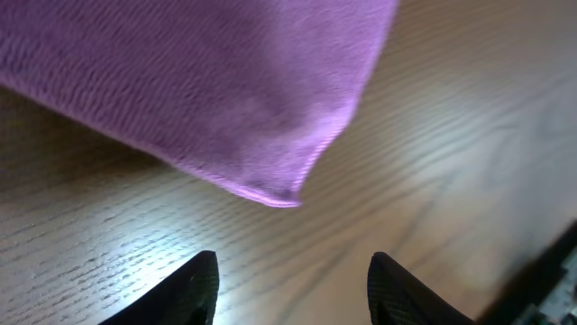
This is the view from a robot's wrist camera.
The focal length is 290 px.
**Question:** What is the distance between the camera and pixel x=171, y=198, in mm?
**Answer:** The camera is 124 mm from pixel x=171, y=198.

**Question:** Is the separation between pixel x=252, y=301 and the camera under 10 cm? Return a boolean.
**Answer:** false

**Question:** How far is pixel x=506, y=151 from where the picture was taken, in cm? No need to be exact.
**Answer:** Somewhere near 26 cm.

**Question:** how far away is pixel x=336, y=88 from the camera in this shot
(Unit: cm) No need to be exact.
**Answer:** The depth is 14 cm.

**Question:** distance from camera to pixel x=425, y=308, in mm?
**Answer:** Around 60 mm.

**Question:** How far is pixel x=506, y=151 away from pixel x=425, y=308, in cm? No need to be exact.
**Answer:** Roughly 26 cm in a straight line.

